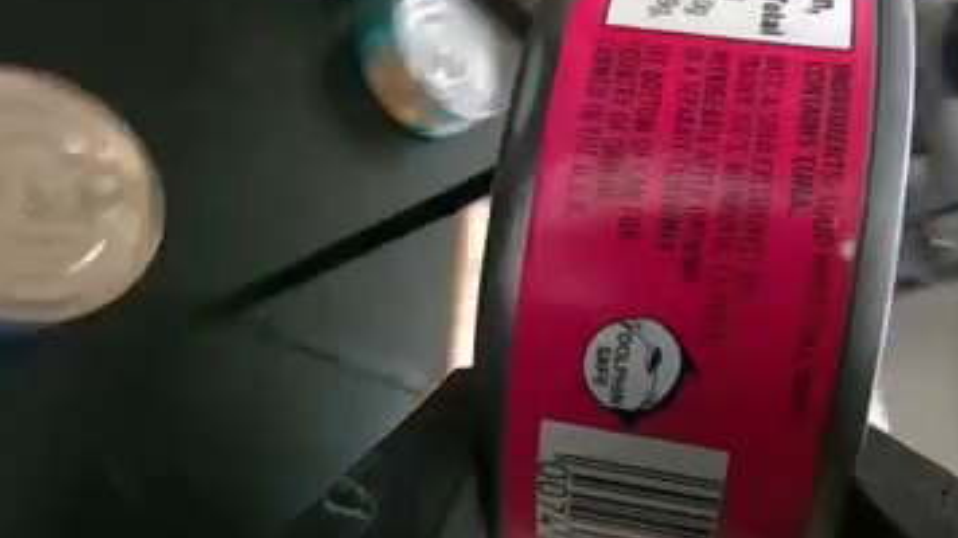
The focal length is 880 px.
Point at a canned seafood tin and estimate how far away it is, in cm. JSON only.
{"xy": [6, 213], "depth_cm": 27.9}
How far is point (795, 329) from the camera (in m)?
0.072
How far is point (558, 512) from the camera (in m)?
0.083
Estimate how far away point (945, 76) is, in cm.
342.1
